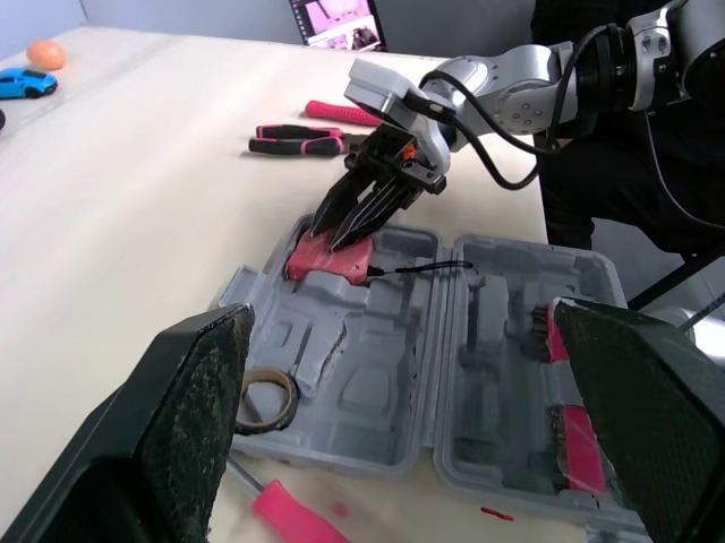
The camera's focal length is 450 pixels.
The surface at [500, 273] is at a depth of 331 mm.
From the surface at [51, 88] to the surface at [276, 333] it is 503 mm.
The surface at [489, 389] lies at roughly 258 mm from the camera.
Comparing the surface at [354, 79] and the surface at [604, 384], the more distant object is the surface at [354, 79].
